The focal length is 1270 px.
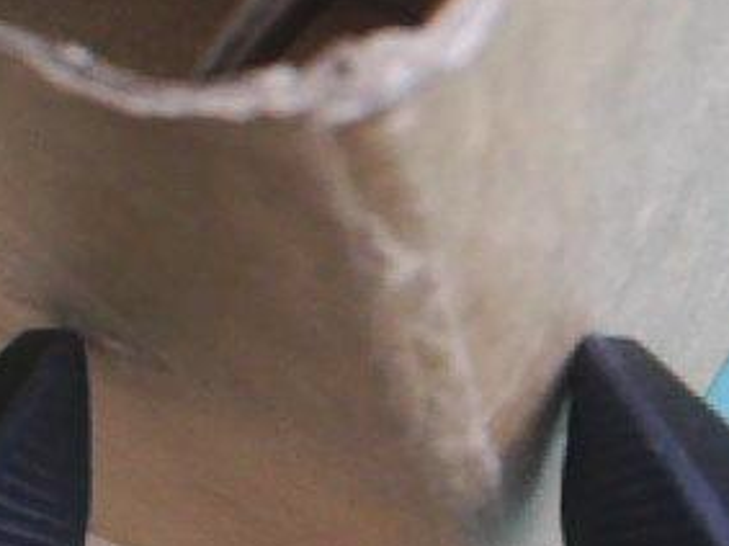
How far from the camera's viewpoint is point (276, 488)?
14.1cm

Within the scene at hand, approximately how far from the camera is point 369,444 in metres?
0.107

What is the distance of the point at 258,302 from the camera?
89 mm

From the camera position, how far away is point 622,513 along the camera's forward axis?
0.108 m

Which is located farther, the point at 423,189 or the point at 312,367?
the point at 312,367

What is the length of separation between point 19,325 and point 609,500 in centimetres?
6.1

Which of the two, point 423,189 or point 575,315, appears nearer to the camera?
point 423,189

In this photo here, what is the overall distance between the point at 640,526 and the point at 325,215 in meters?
0.046

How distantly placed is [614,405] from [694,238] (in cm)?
4.5

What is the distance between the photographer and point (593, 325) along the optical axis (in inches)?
4.81

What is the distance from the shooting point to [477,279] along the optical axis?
85mm

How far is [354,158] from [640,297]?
0.256 ft

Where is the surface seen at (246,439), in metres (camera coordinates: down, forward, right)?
(0.016, 0.127, -0.012)

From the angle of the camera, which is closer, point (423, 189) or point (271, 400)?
point (423, 189)

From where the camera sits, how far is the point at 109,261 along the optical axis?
0.096m

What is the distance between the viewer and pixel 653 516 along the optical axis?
10.0 centimetres

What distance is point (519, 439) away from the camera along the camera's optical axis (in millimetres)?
115

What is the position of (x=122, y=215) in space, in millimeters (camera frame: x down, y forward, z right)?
(-4, 86, -16)

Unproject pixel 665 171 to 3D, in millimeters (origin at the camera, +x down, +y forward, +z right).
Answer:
(-10, 120, 28)

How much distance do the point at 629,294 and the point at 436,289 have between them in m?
0.055

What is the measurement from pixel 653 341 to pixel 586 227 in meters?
0.055
